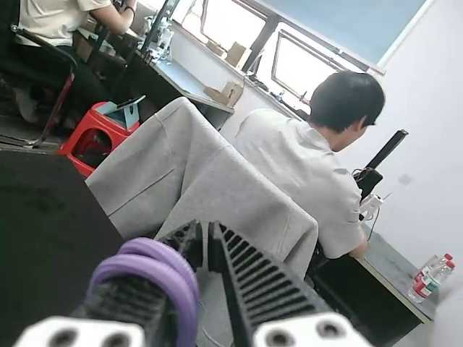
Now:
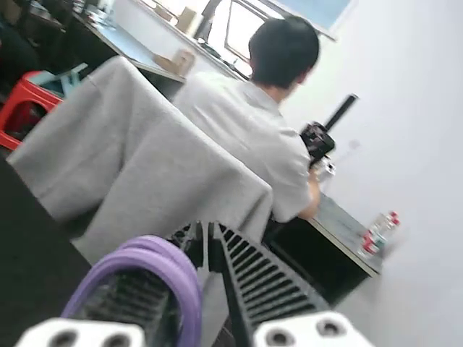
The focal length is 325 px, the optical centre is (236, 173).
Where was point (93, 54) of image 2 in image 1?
[151, 86]
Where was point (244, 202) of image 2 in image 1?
[291, 235]
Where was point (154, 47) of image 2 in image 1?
[205, 79]
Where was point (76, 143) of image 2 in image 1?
[140, 172]
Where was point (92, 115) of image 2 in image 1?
[156, 147]
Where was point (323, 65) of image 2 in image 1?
hidden
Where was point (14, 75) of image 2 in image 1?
[82, 105]
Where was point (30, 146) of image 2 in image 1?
[102, 171]
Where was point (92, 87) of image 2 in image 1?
[158, 123]
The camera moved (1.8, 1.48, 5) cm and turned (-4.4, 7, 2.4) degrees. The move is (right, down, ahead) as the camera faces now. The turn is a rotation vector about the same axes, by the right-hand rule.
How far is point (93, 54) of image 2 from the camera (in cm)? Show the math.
Match in image 1: (151, 86)
Lens distortion: small
Without the rotation = (151, 86) rotated by (4.4, -7, -2.4) degrees = (100, 59)
Disparity in x = 100 - 93 = 7 px, too small to triangulate
Estimated depth ≈ 198.7 cm
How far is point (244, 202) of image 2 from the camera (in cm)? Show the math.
Match in image 1: (291, 235)
Lens distortion: small
Without the rotation = (291, 235) rotated by (4.4, -7, -2.4) degrees = (252, 207)
Disparity in x = 252 - 244 = 8 px, too small to triangulate
Estimated depth ≈ 62.0 cm
